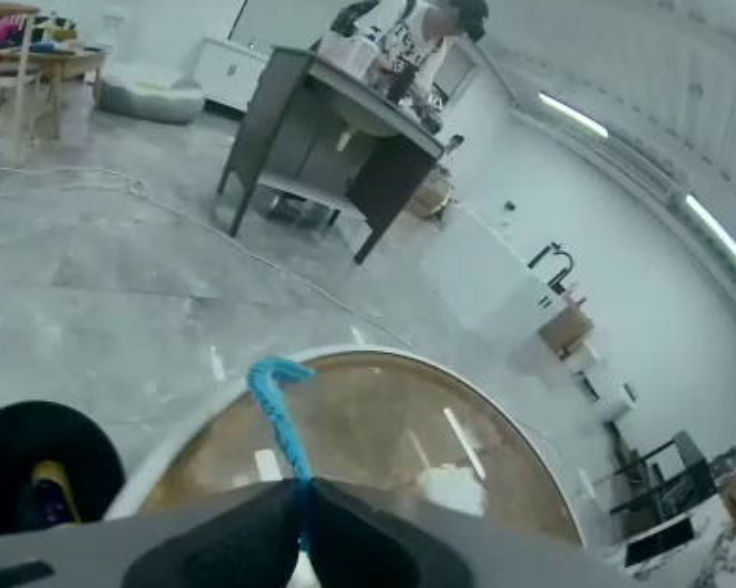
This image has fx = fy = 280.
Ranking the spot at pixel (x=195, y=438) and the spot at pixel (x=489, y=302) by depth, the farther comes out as the spot at pixel (x=489, y=302).
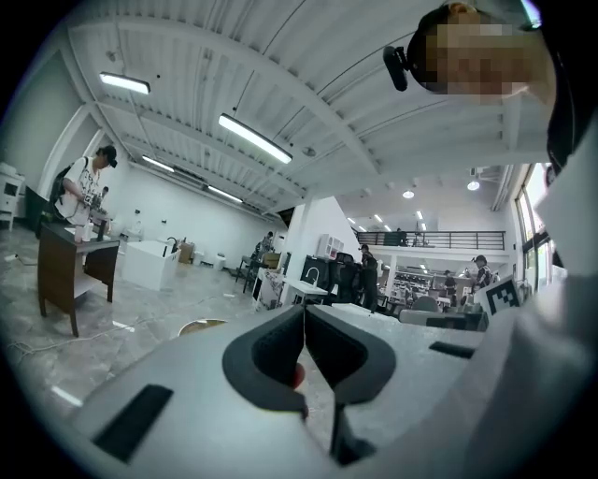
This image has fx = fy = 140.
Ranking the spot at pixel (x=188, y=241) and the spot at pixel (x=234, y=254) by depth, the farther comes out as the spot at pixel (x=234, y=254).
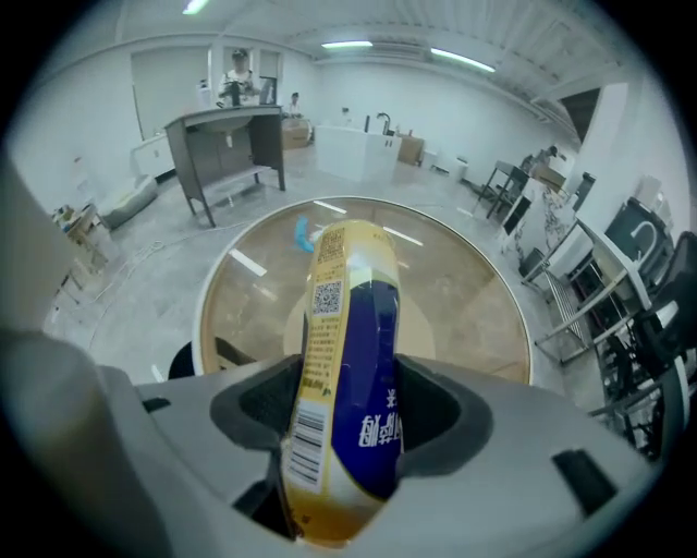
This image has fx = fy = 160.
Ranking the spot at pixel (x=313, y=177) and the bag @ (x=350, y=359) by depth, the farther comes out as the spot at pixel (x=313, y=177).
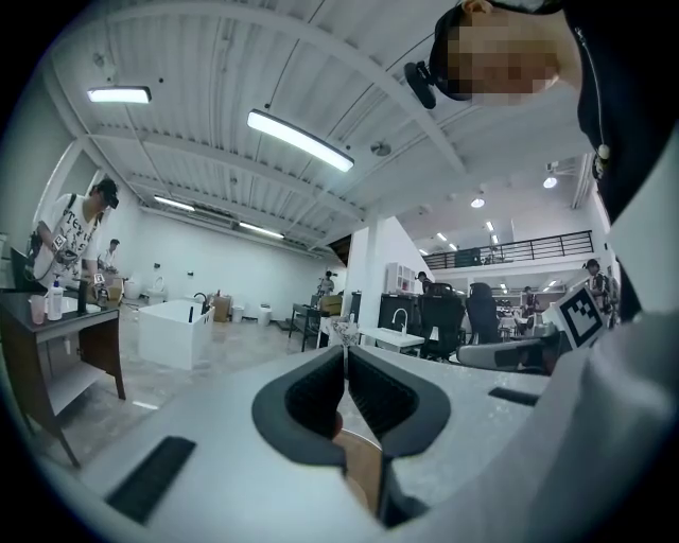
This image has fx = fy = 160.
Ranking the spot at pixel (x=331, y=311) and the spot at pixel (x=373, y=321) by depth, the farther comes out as the spot at pixel (x=331, y=311).
